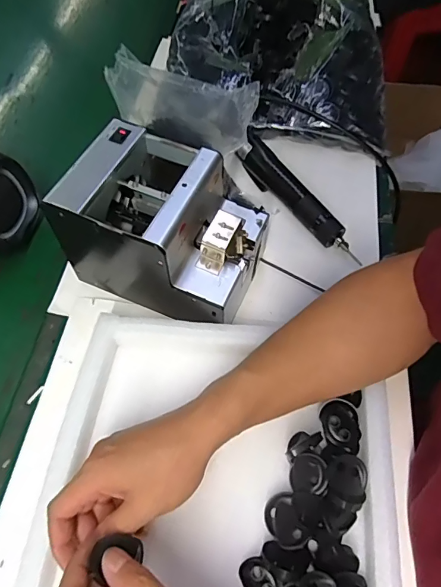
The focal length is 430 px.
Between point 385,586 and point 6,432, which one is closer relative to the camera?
point 385,586

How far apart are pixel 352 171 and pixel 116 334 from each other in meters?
0.39

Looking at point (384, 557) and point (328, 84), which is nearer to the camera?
point (384, 557)

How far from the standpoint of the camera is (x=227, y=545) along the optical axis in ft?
1.21

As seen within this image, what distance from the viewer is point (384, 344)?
1.229 feet

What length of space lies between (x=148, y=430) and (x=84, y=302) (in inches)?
8.10

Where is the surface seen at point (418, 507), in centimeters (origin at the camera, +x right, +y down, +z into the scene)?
(16.5, 17.7, 36.7)

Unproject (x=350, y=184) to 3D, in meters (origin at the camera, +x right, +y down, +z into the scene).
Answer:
(0.177, -0.148, 0.574)

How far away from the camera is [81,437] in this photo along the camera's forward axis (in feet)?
1.28

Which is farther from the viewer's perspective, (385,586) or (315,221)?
(315,221)

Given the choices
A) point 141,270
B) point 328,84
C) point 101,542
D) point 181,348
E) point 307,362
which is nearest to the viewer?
point 101,542

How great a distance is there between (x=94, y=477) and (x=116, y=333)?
5.57 inches

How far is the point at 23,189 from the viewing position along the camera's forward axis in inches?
20.52

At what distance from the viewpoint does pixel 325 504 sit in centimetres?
36.9

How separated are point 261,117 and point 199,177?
24.4cm

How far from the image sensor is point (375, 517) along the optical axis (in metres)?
0.35

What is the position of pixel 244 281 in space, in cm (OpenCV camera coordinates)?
(2.6, -1.4, 46.2)

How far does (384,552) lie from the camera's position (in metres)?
0.34

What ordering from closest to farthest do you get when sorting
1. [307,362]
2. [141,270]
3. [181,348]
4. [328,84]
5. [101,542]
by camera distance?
[101,542]
[307,362]
[181,348]
[141,270]
[328,84]

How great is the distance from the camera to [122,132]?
16.74 inches

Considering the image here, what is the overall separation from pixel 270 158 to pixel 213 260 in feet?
0.65

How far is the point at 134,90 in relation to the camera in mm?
453

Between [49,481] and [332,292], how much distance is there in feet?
0.93
